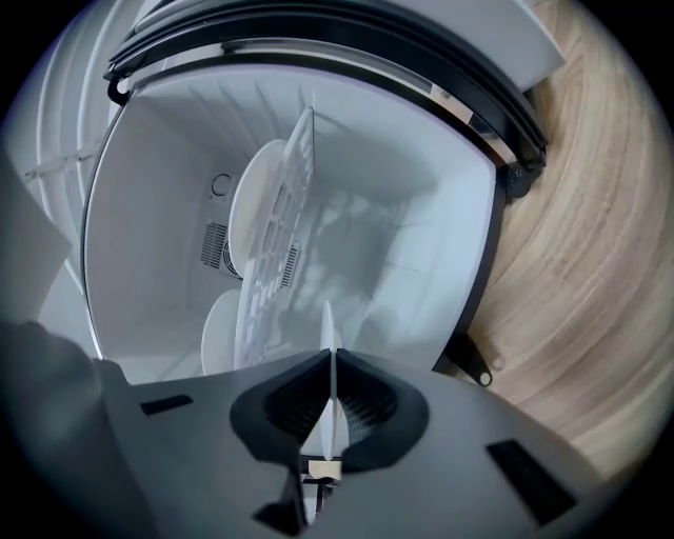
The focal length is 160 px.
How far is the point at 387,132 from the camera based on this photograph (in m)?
0.110

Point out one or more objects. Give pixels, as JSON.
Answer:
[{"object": "wire shelf", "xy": [277, 237]}, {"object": "plate", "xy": [329, 321]}]

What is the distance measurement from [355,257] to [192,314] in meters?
0.387

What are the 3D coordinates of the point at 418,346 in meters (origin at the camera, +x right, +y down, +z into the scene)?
(0.086, 0.077, 0.146)

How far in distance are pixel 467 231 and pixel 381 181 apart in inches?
5.32

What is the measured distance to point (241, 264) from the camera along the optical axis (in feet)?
0.405

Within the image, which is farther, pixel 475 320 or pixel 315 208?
pixel 315 208

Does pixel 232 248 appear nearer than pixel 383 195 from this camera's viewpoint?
Yes

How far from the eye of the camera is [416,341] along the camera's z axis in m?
0.151

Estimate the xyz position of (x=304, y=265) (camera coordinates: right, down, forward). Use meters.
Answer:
(-0.059, -0.013, 0.300)

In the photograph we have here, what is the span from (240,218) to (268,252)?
0.179 ft

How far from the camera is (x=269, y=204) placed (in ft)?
0.403

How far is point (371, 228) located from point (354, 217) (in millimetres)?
40

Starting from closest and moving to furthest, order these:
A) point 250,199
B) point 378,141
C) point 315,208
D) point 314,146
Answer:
point 250,199, point 378,141, point 314,146, point 315,208

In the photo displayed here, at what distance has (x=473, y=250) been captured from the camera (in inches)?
4.41

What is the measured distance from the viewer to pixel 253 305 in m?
0.146

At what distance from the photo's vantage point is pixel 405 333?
0.171 metres

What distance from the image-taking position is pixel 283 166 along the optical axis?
0.367 ft
